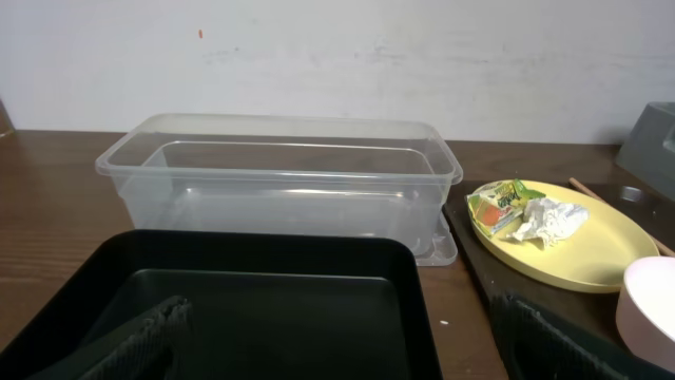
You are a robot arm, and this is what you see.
1. Would a person facing the camera need to reach to their right to get the plate at <580, 265>? Format: JSON
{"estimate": "no"}
2. Which direction, left or right, would you tug the plate at <580, 265> to get it nearer the middle of the image? Format: JSON
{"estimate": "left"}
